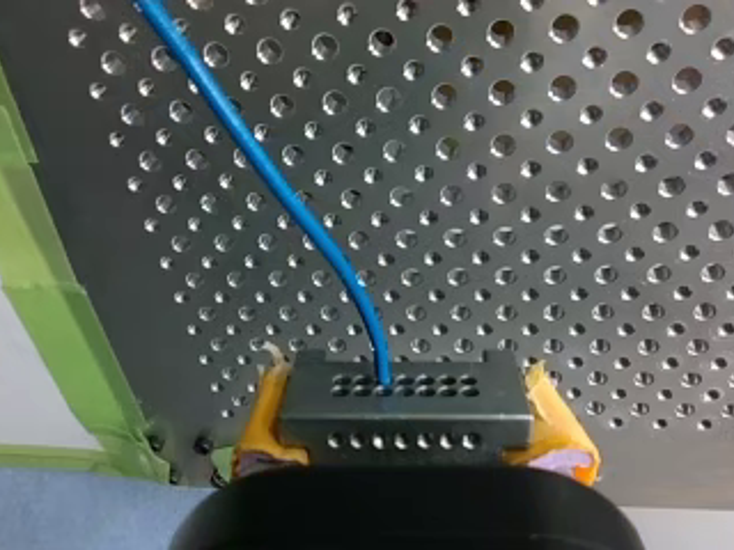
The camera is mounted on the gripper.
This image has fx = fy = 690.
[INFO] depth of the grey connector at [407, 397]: 11.5 centimetres
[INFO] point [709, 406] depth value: 31.4 centimetres
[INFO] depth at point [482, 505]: 7.6 centimetres
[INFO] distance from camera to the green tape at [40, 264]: 32.9 centimetres
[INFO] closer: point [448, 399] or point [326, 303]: point [448, 399]
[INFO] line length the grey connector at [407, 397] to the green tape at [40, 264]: 26.8 centimetres
